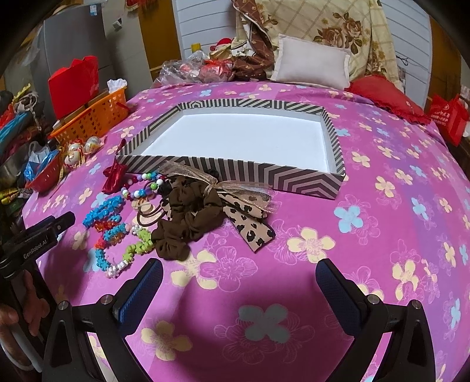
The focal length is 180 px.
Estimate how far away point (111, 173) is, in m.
0.243
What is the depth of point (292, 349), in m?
0.102
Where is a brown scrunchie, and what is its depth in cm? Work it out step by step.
Pixel: (196, 214)
Edges: (172, 259), (206, 183)
Span in pixels = sqrt((206 - 172)^2 + (259 - 183)^2) = 83 px
Real span: about 8.1 cm
Distance = focal length * real span / span in pixels = 180 * 8.1 / 83 = 17.6 cm
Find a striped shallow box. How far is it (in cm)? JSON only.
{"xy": [284, 178], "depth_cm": 19.0}
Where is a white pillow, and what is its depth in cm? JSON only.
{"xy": [302, 61], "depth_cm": 65.2}
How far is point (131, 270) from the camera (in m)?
0.156
